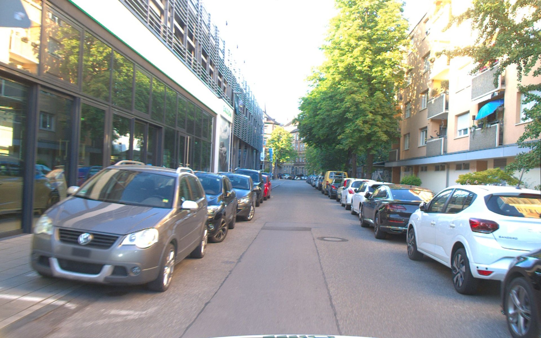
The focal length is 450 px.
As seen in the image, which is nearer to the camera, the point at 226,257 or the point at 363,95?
the point at 226,257

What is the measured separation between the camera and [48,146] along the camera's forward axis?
36.6 metres

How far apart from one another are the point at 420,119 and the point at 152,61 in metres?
26.4

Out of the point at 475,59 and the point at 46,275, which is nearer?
the point at 46,275

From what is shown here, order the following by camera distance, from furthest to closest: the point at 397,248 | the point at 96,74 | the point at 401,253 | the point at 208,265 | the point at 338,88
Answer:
1. the point at 96,74
2. the point at 338,88
3. the point at 397,248
4. the point at 401,253
5. the point at 208,265

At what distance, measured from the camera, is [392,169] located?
154ft

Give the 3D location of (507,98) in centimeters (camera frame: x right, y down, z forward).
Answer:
(1098, -305, 2152)

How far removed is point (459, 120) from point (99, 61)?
2551 cm

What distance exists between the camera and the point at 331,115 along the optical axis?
34.1m

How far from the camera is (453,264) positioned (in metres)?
6.89

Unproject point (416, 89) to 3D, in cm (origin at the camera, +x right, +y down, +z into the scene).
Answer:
(1191, -612, 3815)

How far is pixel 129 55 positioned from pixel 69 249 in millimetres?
9842

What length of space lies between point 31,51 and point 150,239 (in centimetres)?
547

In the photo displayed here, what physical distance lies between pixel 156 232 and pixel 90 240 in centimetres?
74

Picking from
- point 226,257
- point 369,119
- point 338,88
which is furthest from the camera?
point 338,88

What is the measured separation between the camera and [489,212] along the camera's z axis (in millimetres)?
6260

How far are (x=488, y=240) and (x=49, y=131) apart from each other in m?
38.3

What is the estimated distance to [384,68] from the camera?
3278cm

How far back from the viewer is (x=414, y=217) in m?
9.16

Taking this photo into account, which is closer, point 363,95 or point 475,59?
point 475,59

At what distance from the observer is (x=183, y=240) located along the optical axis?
6356mm

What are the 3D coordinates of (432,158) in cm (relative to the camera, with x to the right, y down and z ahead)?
(1062, -53, 3073)

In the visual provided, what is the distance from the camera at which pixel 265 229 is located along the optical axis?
42.9 feet
